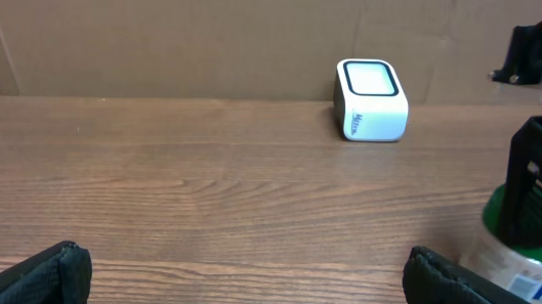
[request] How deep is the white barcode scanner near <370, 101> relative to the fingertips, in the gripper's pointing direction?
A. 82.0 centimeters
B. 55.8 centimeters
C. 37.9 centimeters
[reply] C.
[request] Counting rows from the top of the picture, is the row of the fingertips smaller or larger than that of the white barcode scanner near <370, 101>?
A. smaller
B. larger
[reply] B.
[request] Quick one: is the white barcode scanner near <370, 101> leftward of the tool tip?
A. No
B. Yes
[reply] A.
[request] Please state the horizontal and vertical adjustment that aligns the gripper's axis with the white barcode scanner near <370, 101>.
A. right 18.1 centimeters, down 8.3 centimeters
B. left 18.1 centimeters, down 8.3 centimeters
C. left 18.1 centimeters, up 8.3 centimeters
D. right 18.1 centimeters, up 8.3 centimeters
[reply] A.
